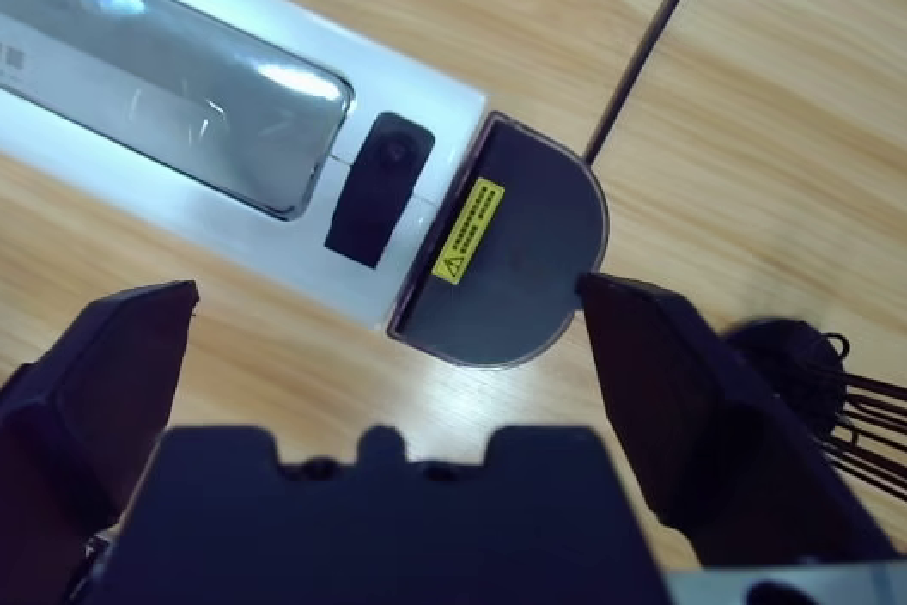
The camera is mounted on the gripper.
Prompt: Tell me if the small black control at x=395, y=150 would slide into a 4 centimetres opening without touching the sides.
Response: Yes.

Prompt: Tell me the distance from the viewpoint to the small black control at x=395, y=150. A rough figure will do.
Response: 16 centimetres.

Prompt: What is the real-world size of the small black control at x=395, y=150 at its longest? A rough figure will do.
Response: 5 centimetres.

